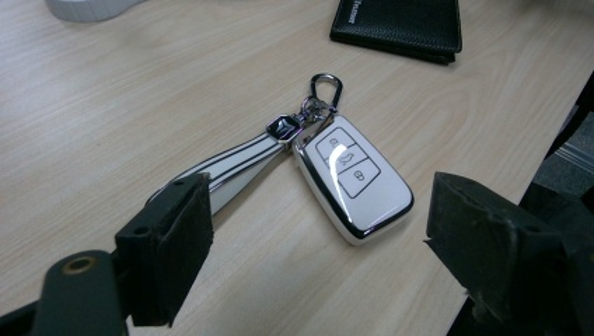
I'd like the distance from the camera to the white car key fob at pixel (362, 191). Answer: 14.3 centimetres
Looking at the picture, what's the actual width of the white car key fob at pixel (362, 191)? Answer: 4.0 centimetres
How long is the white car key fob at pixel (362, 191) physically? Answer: 5.9 centimetres
